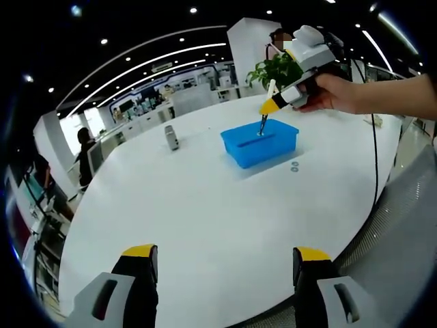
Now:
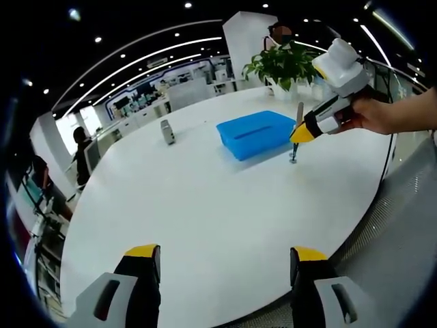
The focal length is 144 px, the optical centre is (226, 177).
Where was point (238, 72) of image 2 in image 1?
[242, 78]
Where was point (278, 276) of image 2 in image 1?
[278, 282]
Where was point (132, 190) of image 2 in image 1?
[135, 195]
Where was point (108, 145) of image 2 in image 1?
[112, 148]
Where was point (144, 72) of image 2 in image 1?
[148, 76]
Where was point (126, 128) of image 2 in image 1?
[130, 131]
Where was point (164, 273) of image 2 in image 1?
[166, 277]
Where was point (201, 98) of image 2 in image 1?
[205, 104]
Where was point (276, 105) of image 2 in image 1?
[280, 114]
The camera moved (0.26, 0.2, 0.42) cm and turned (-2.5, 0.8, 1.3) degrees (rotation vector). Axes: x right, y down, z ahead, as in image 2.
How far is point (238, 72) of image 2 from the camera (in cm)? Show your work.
Match in image 1: (242, 78)
Lens distortion: too large to triangulate
Estimated depth ≈ 287.9 cm
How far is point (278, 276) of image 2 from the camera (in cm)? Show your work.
Match in image 1: (278, 282)
Lens distortion: too large to triangulate
Estimated depth ≈ 13.2 cm
